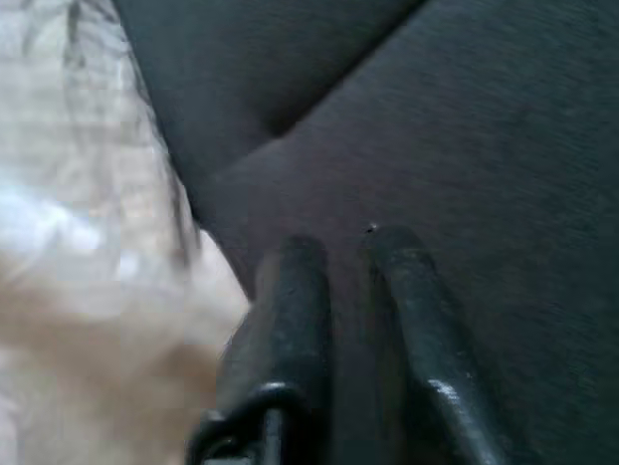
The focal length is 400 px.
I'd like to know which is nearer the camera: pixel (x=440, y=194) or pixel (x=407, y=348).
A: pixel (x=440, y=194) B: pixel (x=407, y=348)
B
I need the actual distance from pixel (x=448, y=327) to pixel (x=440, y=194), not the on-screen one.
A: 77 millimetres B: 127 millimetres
B
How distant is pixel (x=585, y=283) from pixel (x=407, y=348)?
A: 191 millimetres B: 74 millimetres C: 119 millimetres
C
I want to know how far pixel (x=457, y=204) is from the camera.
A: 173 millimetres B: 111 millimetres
A
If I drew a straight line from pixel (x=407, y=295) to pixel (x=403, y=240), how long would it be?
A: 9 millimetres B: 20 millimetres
B
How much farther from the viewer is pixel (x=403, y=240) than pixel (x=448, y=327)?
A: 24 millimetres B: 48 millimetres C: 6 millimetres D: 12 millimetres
A
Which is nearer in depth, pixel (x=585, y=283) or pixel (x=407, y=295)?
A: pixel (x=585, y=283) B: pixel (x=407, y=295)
B
